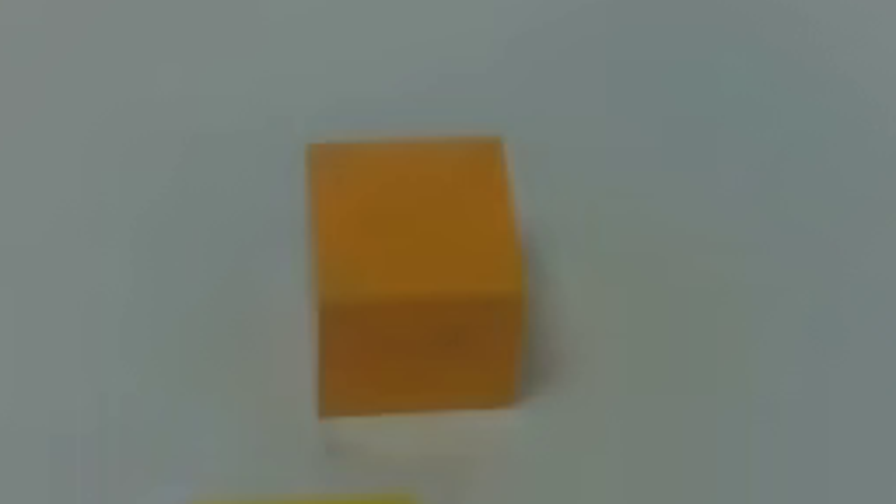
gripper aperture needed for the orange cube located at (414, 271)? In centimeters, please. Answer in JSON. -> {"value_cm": 4}
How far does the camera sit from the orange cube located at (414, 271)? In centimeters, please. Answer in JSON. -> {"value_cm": 41}
